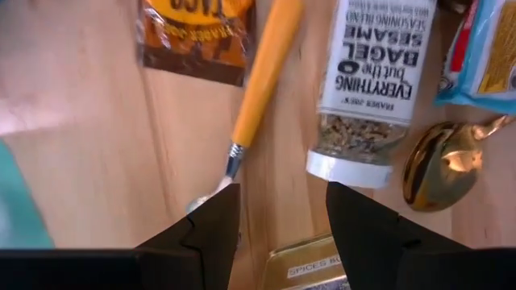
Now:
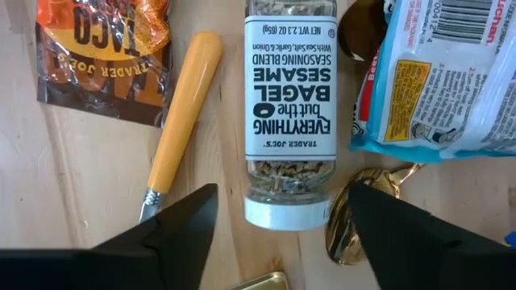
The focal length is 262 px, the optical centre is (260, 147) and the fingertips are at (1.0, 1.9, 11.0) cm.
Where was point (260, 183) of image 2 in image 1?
[328, 137]
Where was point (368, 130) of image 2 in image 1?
[460, 81]
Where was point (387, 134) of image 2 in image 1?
[481, 85]
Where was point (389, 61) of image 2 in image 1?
[494, 4]
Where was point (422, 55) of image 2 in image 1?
out of view
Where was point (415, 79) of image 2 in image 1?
out of view
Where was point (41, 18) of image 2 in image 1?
out of view
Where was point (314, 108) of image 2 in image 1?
[398, 72]
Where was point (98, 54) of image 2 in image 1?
[189, 18]
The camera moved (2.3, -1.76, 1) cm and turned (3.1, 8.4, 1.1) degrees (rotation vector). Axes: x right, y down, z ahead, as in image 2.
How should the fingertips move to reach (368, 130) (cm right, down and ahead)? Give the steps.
In image 1: (460, 81)
Lens distortion: small
Corrected for the turn = (460, 81) rotated by (-3.1, -8.4, -1.1) degrees = (402, 98)
Parallax in x = 402 - 368 = 34 px
Pixels from centre = 402 - 260 = 142 px
Depth = (focal length × move right - pixels from centre × move ahead) / parallax = (262 × 2.3 - 142 × 1) / 34 = (602.6 - 142) / 34 = 460.6 / 34 = 13.5 cm
Right of the camera = (x - centre x) × depth / focal length = (368 - 260) × 13.5 / 262 = 5.6 cm
Down from the camera = (y - centre y) × depth / focal length = (130 - 147) × 13.5 / 262 = -0.9 cm
From the fingertips = (right, down, depth) - fingertips = (5.6, -0.9, 13.5) - (1.0, 1.9, 11.0) = (4.6, -2.8, 2.5) cm
Is that point where the fingertips would close? no
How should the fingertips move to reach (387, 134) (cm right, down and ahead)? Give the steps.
In image 1: (481, 85)
Lens distortion: small
Corrected for the turn = (481, 85) rotated by (-3.1, -8.4, -1.1) degrees = (419, 102)
Parallax in x = 419 - 387 = 32 px
Pixels from centre = 419 - 260 = 159 px
Depth = (focal length × move right - pixels from centre × move ahead) / parallax = (262 × 2.3 - 159 × 1) / 32 = (602.6 - 159) / 32 = 443.6 / 32 = 13.9 cm
Right of the camera = (x - centre x) × depth / focal length = (387 - 260) × 13.9 / 262 = 6.7 cm
Down from the camera = (y - centre y) × depth / focal length = (134 - 147) × 13.9 / 262 = -0.7 cm
From the fingertips = (right, down, depth) - fingertips = (6.7, -0.7, 13.9) - (1.0, 1.9, 11.0) = (5.7, -2.6, 2.9) cm
Is that point where the fingertips would close? no
